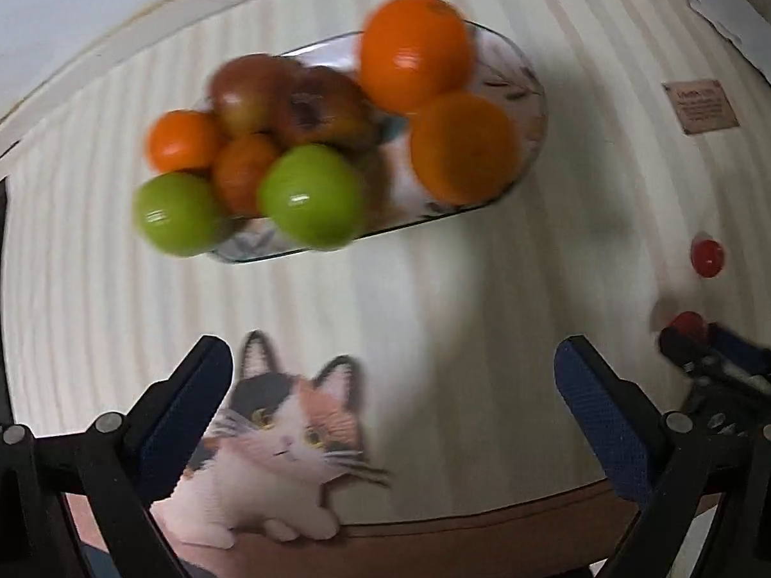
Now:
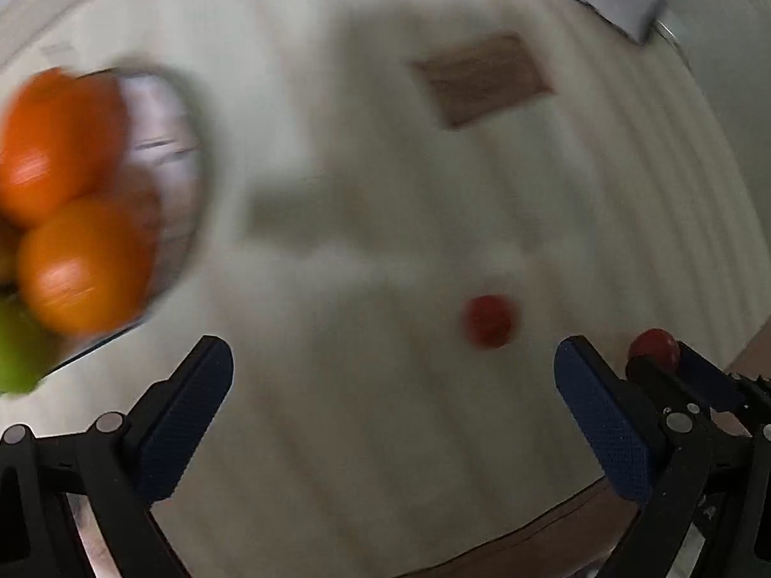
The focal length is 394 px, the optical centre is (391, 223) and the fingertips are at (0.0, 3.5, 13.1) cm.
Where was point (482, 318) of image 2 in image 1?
[706, 254]
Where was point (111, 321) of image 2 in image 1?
[478, 194]
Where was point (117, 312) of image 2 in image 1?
[490, 185]
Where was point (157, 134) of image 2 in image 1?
[496, 76]
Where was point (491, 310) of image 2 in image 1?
[710, 251]
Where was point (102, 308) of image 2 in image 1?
[482, 177]
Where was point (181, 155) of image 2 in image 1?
[520, 96]
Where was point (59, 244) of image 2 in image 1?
[459, 115]
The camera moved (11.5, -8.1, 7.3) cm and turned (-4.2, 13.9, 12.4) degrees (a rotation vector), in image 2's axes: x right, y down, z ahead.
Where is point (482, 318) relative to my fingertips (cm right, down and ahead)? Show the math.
Match in image 1: (706, 254)
Lens distortion: too large to triangulate
Estimated depth ~ 17.9 cm
Right of the camera ~ 4.3 cm
Down from the camera ~ 4.5 cm
Offset = (right, down, depth) - fingertips = (4.3, 4.5, 17.9) - (0.0, 3.5, 13.1) = (4.3, 1.0, 4.8) cm
Between the fingers? no
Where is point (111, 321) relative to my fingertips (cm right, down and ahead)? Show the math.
Match in image 1: (478, 194)
Lens distortion: too large to triangulate
Estimated depth ~ 13.9 cm
Right of the camera ~ -12.4 cm
Down from the camera ~ 4.4 cm
Offset = (right, down, depth) - fingertips = (-12.4, 4.4, 13.9) - (0.0, 3.5, 13.1) = (-12.4, 0.9, 0.8) cm
Between the fingers? no
